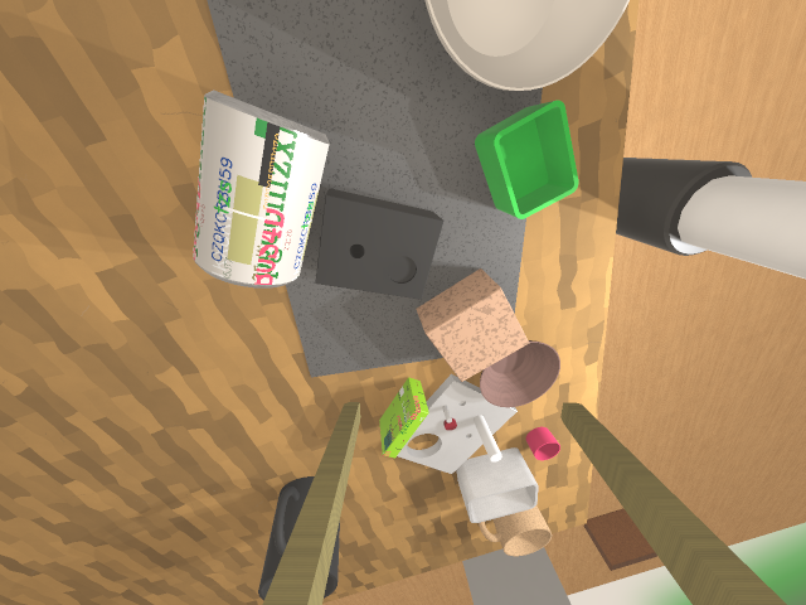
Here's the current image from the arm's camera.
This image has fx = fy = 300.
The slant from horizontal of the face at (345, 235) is 0 deg.
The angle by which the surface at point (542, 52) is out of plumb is 39 deg.
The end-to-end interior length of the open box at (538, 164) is 2.4 inches.
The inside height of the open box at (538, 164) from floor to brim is 1.4 inches.
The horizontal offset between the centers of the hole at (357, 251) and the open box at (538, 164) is 6.1 inches.
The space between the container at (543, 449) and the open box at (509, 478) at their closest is 0.7 inches.
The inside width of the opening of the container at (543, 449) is 1.4 inches.
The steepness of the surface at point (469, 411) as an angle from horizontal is 2 deg.
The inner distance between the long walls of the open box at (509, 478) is 2.2 inches.
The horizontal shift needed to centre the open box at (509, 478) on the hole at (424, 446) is 5.4 inches.
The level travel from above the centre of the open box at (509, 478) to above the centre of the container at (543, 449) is 3.6 inches.
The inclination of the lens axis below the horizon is 61 deg.
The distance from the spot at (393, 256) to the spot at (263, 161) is 4.4 inches.
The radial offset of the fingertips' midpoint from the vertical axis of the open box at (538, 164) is 5.0 inches.
